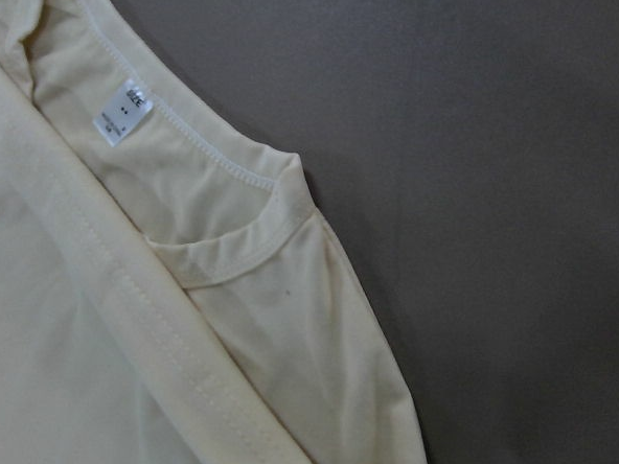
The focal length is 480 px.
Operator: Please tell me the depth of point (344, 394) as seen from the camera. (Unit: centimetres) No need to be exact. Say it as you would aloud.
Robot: seventeen centimetres
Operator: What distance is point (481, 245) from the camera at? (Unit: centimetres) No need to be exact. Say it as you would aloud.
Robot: sixteen centimetres
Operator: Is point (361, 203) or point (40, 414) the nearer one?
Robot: point (361, 203)
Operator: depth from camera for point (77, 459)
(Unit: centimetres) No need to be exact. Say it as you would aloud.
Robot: twenty centimetres
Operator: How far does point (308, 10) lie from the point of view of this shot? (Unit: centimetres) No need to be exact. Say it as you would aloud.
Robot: nineteen centimetres
